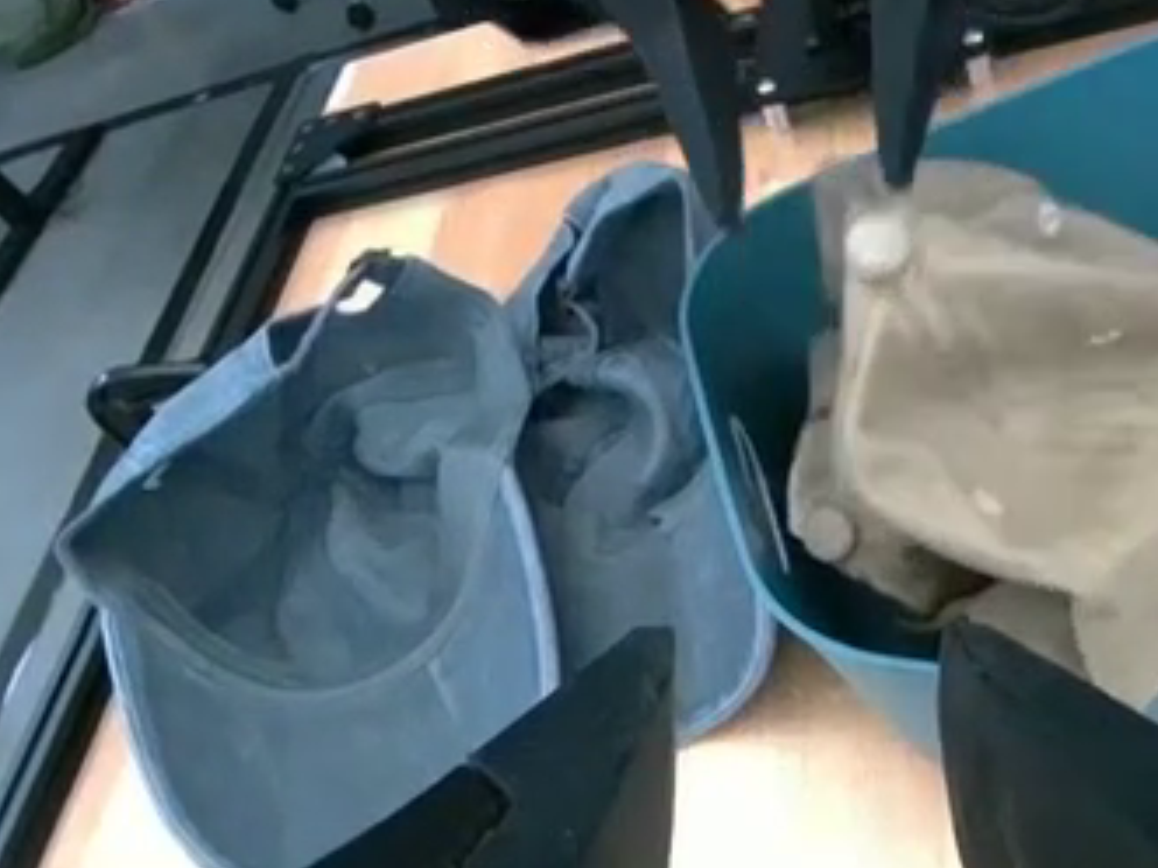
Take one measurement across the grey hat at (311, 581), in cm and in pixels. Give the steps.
Physical span ≈ 18.1 cm
Edge pixels: (127, 711), (517, 438)
Apparent span = √((517 - 127)² + (711 - 438)²) = 476 px
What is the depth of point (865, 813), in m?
0.38
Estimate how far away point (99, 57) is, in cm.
327.2
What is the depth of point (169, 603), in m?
0.45
